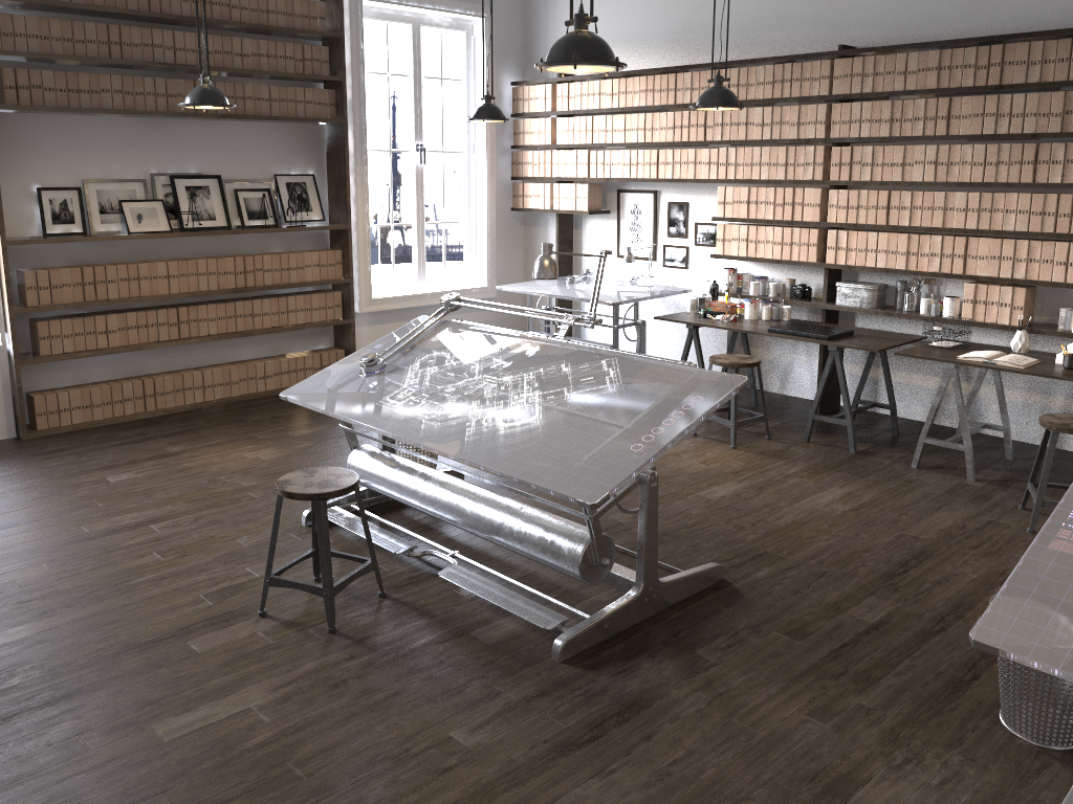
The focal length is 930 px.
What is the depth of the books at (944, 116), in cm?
560.1
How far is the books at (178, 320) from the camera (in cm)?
660.8
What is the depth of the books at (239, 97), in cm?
666.1
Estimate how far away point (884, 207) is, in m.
5.910
